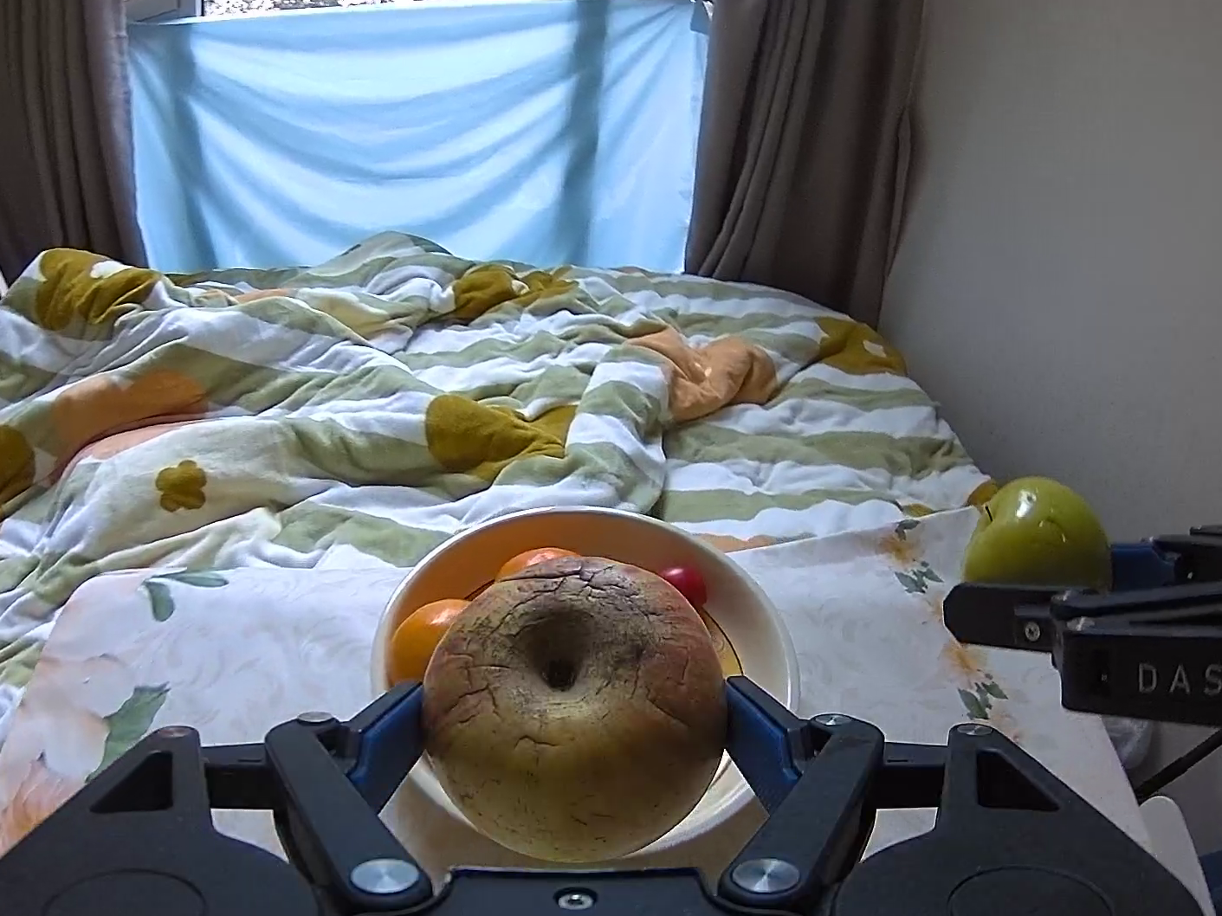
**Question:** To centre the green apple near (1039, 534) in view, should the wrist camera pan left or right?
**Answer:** Right

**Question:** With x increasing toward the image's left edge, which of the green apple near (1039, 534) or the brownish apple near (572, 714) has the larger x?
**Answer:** The brownish apple

